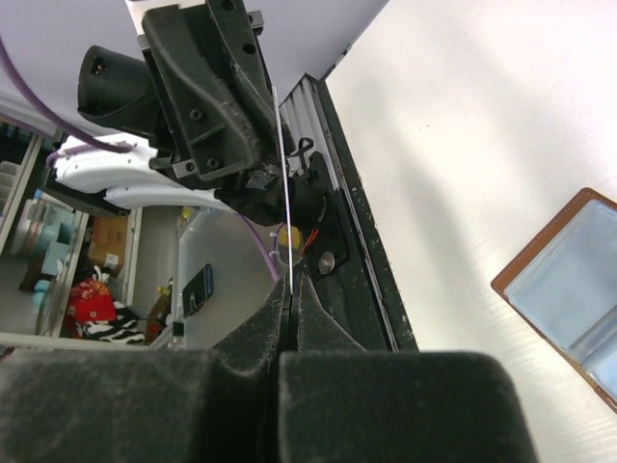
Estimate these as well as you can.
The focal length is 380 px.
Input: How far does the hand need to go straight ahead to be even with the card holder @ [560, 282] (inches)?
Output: 2.5 in
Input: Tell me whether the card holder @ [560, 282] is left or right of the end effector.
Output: right
